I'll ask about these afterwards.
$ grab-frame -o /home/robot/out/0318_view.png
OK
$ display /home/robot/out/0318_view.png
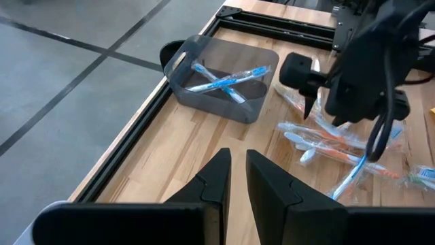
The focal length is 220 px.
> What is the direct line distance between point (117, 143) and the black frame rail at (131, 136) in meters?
0.03
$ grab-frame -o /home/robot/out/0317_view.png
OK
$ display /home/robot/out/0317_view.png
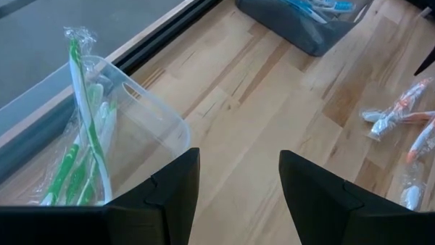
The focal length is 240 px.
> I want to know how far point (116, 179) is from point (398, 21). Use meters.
0.57
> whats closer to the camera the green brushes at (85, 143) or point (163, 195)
point (163, 195)
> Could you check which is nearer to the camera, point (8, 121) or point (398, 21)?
point (8, 121)
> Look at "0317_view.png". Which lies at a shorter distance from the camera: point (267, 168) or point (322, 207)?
point (322, 207)
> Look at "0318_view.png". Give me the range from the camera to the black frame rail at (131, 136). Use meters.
0.40
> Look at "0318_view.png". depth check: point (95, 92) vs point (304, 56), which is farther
point (95, 92)
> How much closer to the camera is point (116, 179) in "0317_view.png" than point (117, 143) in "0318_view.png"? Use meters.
0.14
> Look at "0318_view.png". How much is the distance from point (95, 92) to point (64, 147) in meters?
0.49
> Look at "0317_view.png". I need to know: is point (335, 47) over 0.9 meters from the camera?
No.
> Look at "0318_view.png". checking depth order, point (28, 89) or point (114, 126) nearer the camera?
point (114, 126)
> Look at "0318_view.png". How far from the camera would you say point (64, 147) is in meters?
1.40
